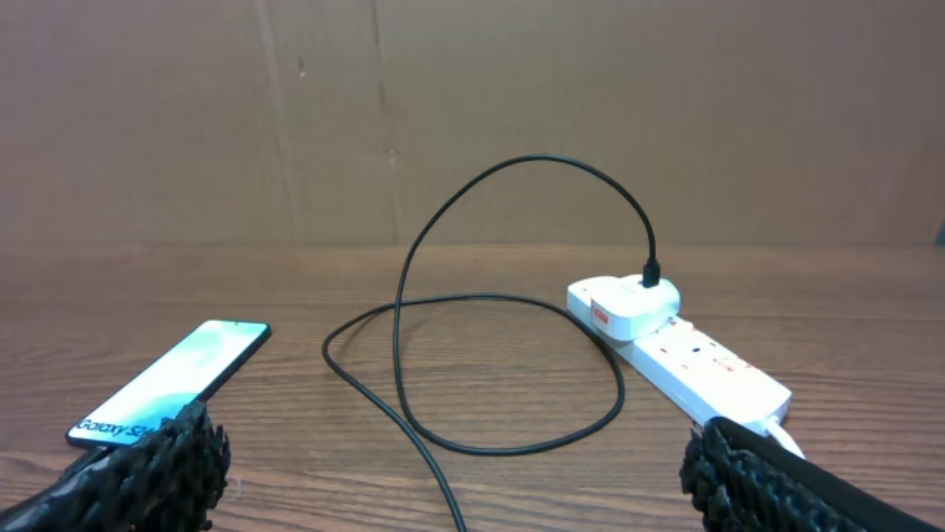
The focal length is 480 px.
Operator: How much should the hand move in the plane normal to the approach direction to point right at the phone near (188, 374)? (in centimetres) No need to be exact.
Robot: 24 centimetres to the left, 18 centimetres down
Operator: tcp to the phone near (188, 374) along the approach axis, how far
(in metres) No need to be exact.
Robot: about 0.26 metres
